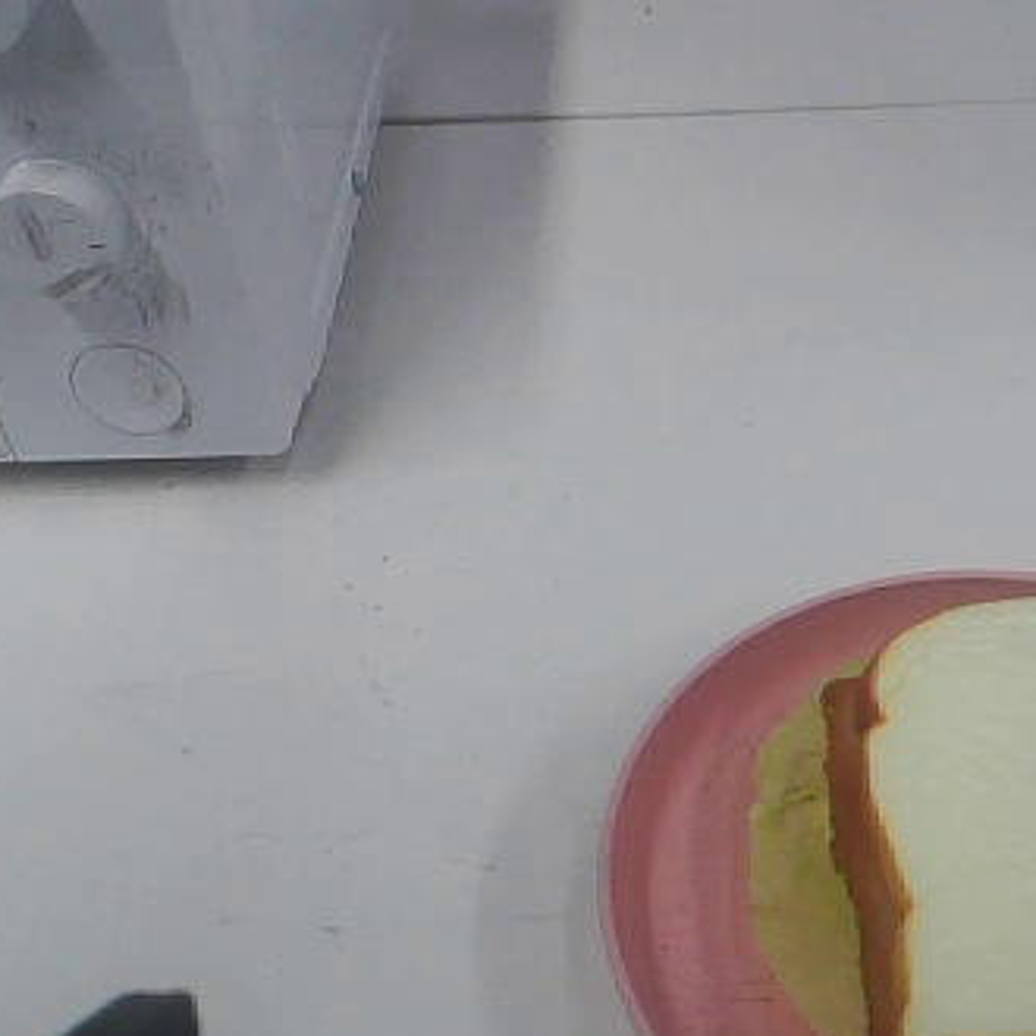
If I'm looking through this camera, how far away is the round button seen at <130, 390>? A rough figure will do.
Roughly 0.51 meters.
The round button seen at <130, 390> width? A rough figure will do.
Probably around 0.03 meters.
